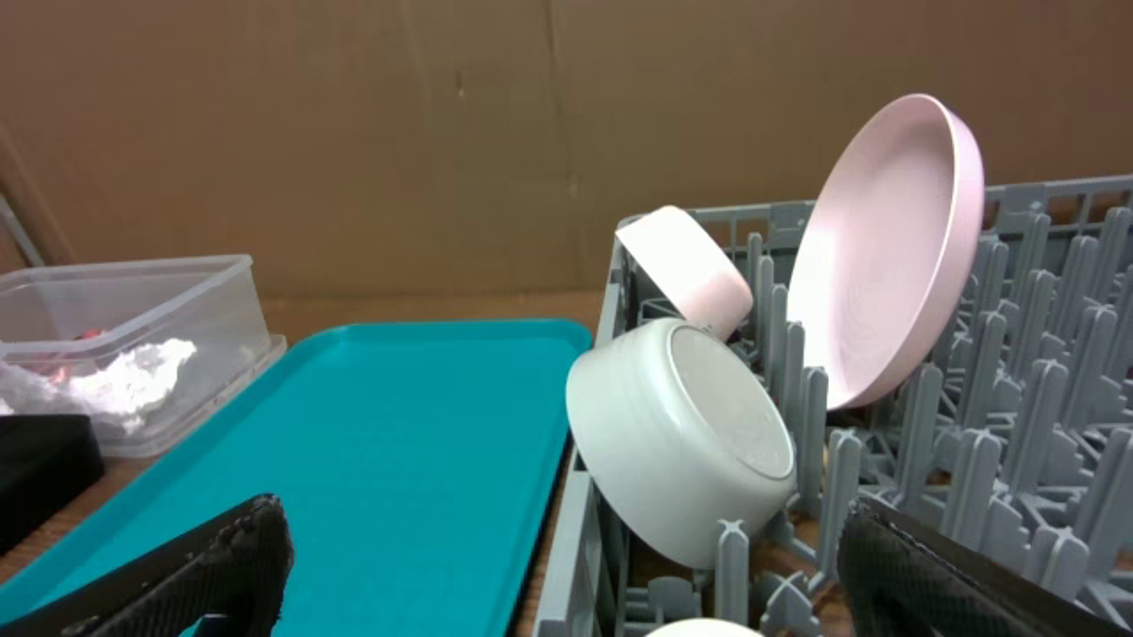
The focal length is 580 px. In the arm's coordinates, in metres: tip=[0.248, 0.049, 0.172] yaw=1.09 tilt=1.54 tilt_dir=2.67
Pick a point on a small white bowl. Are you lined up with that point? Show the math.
Small white bowl: pixel (682, 439)
Going straight down, the gripper lands: below the image
Offset right in the image ≈ 0.038 m
Offset up in the image ≈ 0.109 m
Image right, in the arm's axes = (cos(yaw), sin(yaw)) = (cos(1.09), sin(1.09)) = (0.462, 0.887)
Image up, in the arm's axes = (-sin(yaw), cos(yaw)) = (-0.887, 0.462)
Move = offset right × image right + offset up × image up = 0.038 × (0.462, 0.887) + 0.109 × (-0.887, 0.462) = (-0.079, 0.084) m
Target = tip + move = (0.248, 0.049) + (-0.079, 0.084) = (0.169, 0.133) m
Distance to move = √((-0.079)² + 0.084²) = 0.115 m
Lined up (within 0.02 m)? 0.115 ≥ 0.02, so no
